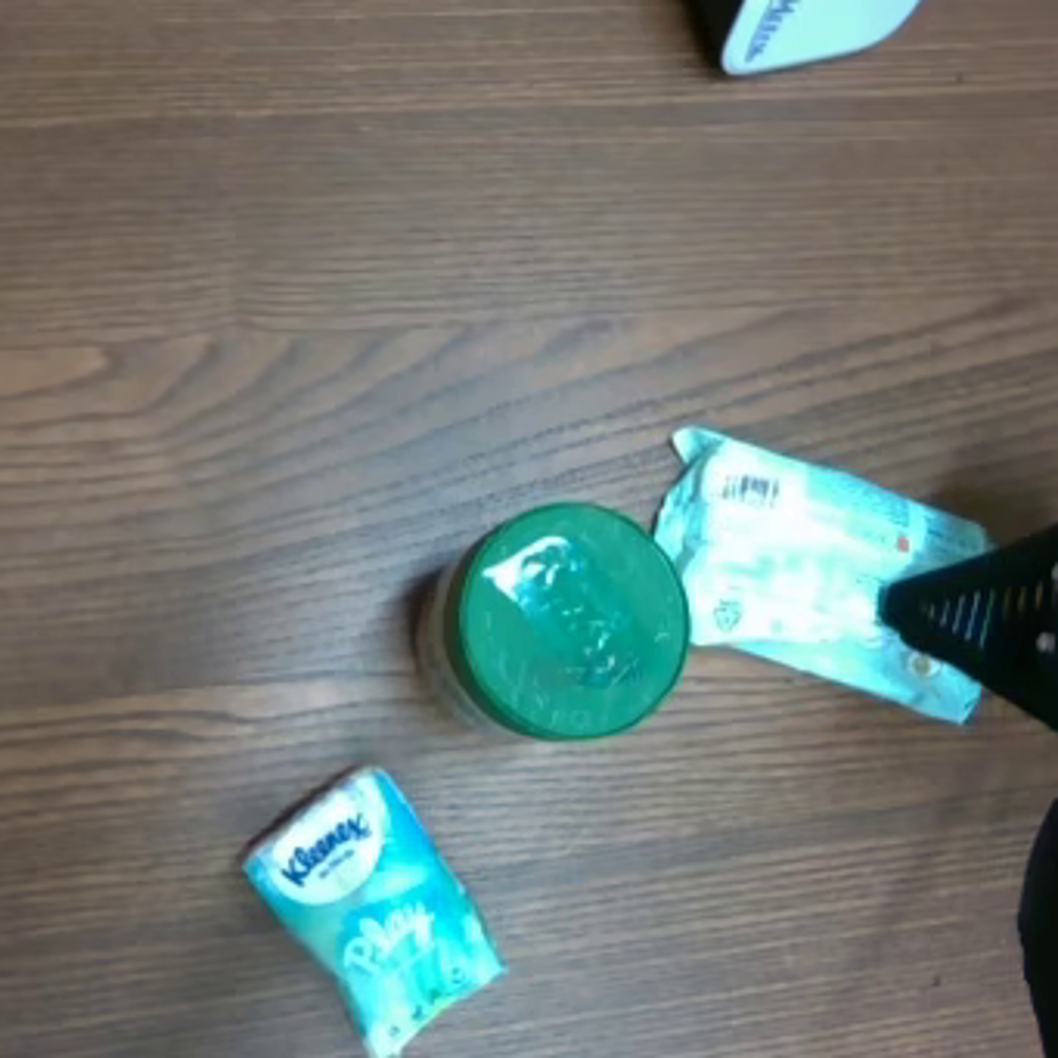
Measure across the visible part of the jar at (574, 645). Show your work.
Physical size ~ 6.5 cm
Edges: (475, 546), (644, 715)
Size in pixels = sqrt((644 - 475)**2 + (715 - 546)**2) = 239 px
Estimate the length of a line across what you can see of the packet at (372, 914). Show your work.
Physical size ~ 4.7 cm
Edges: (313, 955), (446, 863)
Size in pixels = sqrt((446 - 313)**2 + (955 - 863)**2) = 162 px
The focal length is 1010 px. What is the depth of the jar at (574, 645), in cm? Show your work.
Distance = focal length * physical size / size in pixels = 1010 * 6.5 / 239 = 27.5 cm
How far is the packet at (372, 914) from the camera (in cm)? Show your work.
Distance = focal length * physical size / size in pixels = 1010 * 4.7 / 162 = 29.3 cm
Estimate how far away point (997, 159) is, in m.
0.429
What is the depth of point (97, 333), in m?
0.356
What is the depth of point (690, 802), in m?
0.354
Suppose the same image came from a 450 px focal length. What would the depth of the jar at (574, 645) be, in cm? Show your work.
Distance = focal length * physical size / size in pixels = 450 * 6.5 / 239 = 12.2 cm
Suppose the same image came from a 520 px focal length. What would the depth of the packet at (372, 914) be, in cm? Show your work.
Distance = focal length * physical size / size in pixels = 520 * 4.7 / 162 = 15.1 cm
